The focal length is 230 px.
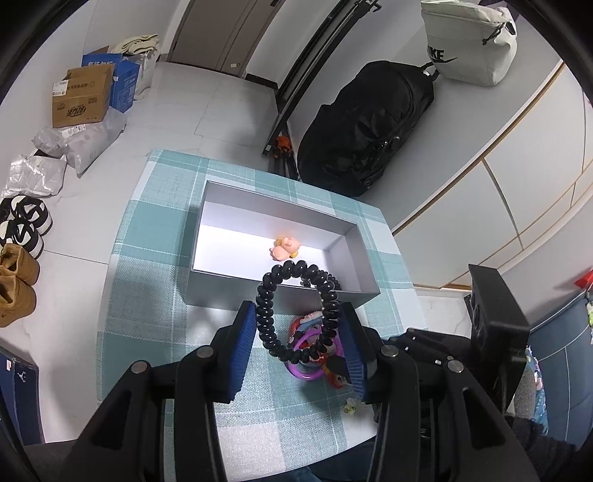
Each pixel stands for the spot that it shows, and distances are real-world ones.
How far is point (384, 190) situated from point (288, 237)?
0.417 metres

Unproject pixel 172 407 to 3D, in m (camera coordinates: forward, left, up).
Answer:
(0.127, 0.095, -0.120)

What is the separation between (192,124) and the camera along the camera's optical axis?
3.292 ft

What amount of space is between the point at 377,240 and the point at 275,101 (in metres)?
1.889

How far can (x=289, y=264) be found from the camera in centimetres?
11.2

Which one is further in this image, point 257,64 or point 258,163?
point 257,64

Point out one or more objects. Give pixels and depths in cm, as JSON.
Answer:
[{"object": "checked tablecloth", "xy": [156, 267], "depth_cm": 18.3}, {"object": "grey box", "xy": [282, 297], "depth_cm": 18.6}]

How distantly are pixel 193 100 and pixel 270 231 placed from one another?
145.8cm

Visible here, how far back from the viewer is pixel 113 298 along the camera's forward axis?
14.6 centimetres

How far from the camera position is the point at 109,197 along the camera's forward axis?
1.913ft

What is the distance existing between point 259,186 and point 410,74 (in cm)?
46.2

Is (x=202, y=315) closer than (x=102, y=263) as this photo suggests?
Yes

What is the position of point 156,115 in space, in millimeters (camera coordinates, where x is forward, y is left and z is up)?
(903, 759, 747)

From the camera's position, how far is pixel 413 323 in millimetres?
317

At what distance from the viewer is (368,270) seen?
23.9 cm

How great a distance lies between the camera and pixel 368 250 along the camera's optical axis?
36.1 cm

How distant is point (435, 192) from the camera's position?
42.7 centimetres

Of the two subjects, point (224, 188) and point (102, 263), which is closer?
point (224, 188)
